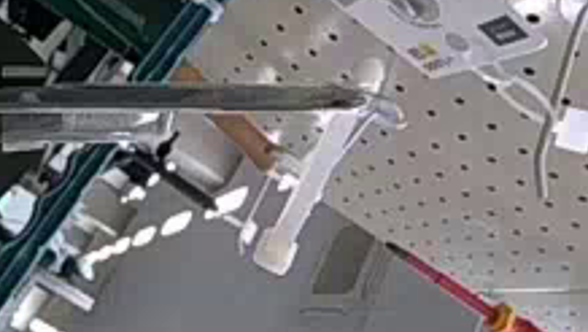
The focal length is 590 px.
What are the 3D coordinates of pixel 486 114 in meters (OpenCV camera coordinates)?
(0.123, -0.033, 0.375)

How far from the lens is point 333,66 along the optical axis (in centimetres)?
40.5

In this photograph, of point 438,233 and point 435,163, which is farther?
point 438,233

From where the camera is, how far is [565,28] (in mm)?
288

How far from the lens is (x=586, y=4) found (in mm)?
261

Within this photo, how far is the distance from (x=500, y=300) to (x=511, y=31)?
49.4cm

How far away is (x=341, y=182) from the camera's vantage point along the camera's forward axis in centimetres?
56.5

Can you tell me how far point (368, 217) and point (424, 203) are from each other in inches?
3.74

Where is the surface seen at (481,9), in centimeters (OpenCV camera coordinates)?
(6.6, -5.6, 20.4)

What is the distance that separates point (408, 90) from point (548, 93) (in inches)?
3.50

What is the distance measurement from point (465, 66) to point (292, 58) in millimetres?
193

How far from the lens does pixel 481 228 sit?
0.52m

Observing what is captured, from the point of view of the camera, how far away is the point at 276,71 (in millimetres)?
444

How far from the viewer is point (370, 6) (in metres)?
0.24

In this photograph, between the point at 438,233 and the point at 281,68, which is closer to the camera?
the point at 281,68

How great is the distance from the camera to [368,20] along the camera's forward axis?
0.26 m

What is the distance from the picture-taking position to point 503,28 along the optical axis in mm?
207

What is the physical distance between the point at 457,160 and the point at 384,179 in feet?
0.30

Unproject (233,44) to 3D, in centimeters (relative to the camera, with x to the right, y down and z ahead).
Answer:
(-4.6, -9.3, 43.8)

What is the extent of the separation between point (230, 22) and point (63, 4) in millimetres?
126
